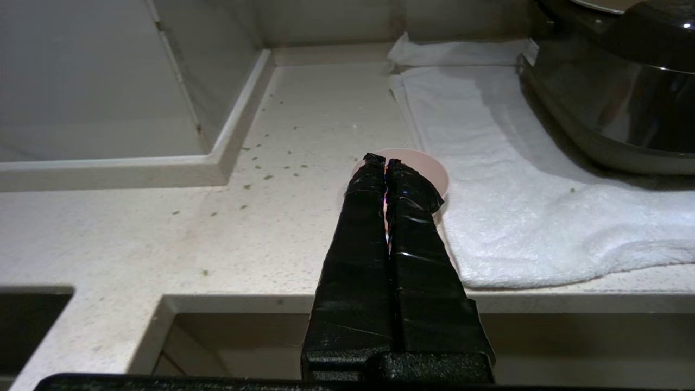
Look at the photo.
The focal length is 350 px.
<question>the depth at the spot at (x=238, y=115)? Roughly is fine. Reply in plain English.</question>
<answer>I'd estimate 0.57m.</answer>
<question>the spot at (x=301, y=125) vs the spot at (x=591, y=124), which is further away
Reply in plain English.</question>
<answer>The spot at (x=301, y=125), by depth.</answer>
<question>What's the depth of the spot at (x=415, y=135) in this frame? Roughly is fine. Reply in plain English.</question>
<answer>Roughly 0.56m from the viewpoint.</answer>
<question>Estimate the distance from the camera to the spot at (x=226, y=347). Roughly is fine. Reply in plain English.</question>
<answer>Its depth is about 0.51m.</answer>
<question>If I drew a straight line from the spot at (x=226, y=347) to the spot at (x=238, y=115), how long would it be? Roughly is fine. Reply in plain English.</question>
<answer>About 0.36m, straight-line.</answer>
